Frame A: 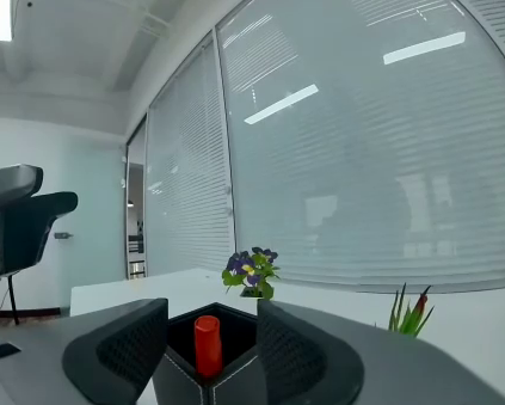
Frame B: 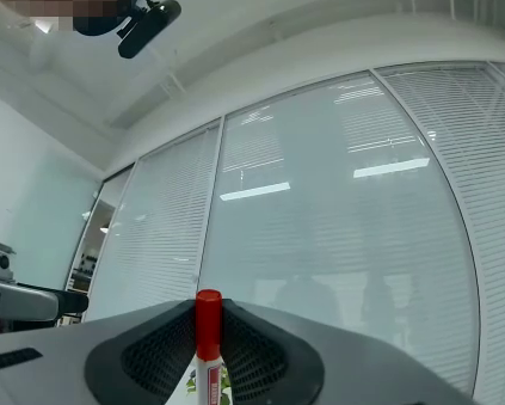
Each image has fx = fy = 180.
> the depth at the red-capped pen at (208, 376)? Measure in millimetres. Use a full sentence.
In this image, the depth of the red-capped pen at (208, 376) is roughly 85 mm.
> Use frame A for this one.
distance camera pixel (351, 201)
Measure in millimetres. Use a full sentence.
The distance between the lens and pixel (351, 201) is 512 mm.
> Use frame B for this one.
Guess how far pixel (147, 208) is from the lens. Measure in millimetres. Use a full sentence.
From the lens, pixel (147, 208) is about 1163 mm away.
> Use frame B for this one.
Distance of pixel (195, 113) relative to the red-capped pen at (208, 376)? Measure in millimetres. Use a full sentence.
As the crow flies, the red-capped pen at (208, 376) to pixel (195, 113) is 1805 mm.
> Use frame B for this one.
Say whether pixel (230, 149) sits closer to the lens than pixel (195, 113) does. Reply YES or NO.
YES
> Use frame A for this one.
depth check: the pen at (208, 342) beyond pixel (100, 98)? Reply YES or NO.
NO
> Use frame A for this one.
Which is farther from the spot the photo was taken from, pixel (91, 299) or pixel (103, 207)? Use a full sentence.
Comparing pixel (103, 207) and pixel (91, 299), the more distant object is pixel (103, 207).
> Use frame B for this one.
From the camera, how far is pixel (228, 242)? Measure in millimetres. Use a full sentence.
The range from the camera to pixel (228, 242) is 796 mm.
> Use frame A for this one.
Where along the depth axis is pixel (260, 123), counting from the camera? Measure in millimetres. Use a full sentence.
Measured from the camera, pixel (260, 123) is 724 mm away.
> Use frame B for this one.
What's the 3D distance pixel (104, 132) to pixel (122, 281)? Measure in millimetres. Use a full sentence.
The 3D distance between pixel (104, 132) and pixel (122, 281) comes to 2463 mm.
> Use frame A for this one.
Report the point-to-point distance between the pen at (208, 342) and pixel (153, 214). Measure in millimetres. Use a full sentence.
As the crow flies, the pen at (208, 342) to pixel (153, 214) is 1449 mm.
